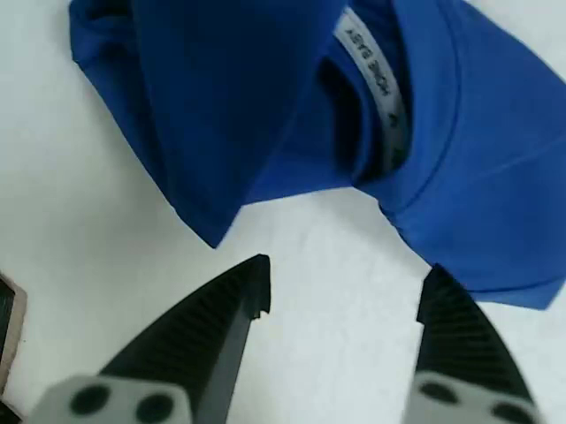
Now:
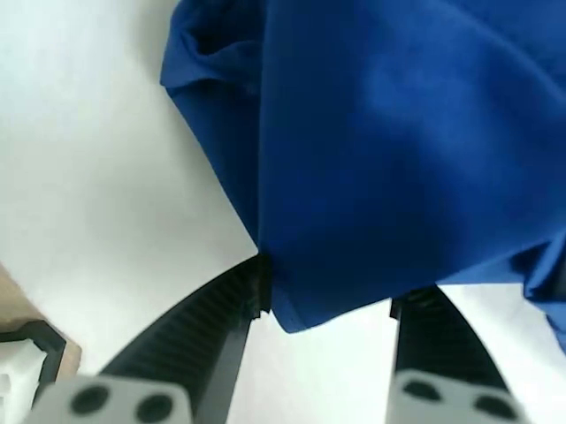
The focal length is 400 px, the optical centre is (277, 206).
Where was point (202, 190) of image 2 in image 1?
[125, 145]
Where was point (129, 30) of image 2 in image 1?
[60, 25]
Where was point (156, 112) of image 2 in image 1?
[84, 85]
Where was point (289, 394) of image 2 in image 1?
hidden
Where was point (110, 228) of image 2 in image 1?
[54, 183]
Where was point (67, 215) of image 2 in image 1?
[19, 174]
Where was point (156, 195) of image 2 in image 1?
[89, 152]
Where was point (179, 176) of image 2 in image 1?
[106, 135]
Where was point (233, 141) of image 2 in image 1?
[142, 98]
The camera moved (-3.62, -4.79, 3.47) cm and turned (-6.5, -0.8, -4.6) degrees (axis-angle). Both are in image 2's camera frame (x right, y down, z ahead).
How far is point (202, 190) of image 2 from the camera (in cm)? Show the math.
Match in image 1: (125, 145)
Lens distortion: small
Without the rotation = (125, 145) rotated by (6.5, 0.8, 4.6) degrees = (135, 86)
Shift in y = 86 - 190 = -104 px
Pixels from centre = 86 - 206 = -120 px
Depth = (focal length * move down - pixels from centre * move ahead) / shift = (400 * (-4.79) - (-120) * 3.47) / (-104) = (-1916 - (-416.4)) / (-104) = -1499.6 / (-104) = 14.4 cm
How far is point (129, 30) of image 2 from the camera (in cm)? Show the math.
Match in image 1: (60, 25)
Lens distortion: small
Without the rotation = (60, 25) rotated by (6.5, 0.8, 4.6) degrees = (72, -49)
Shift in y = -49 - 30 = -79 px
Pixels from centre = -49 - 206 = -255 px
Depth = (focal length * move down - pixels from centre * move ahead) / shift = (400 * (-4.79) - (-255) * 3.47) / (-79) = (-1916 - (-884.85)) / (-79) = -1031.15 / (-79) = 13.1 cm
